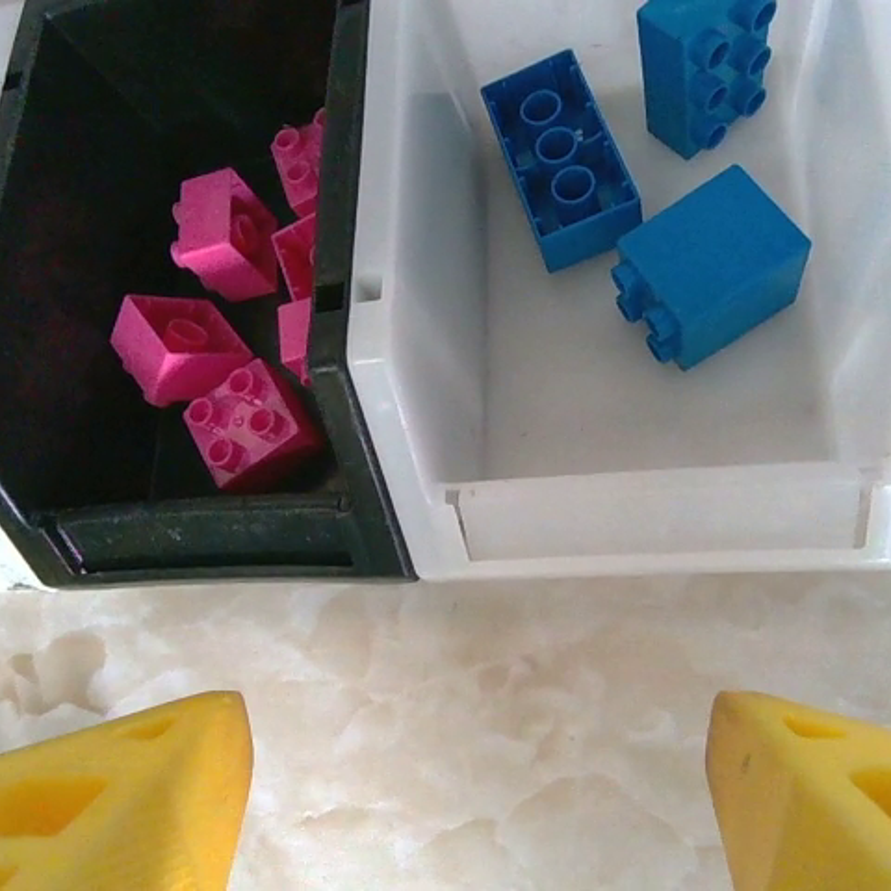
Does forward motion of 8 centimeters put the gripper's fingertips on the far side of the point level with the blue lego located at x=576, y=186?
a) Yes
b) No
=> b
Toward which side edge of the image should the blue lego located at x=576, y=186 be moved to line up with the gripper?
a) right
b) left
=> b
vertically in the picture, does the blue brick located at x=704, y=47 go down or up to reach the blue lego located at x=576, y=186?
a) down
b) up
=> a
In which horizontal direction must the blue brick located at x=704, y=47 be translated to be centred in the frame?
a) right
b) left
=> b
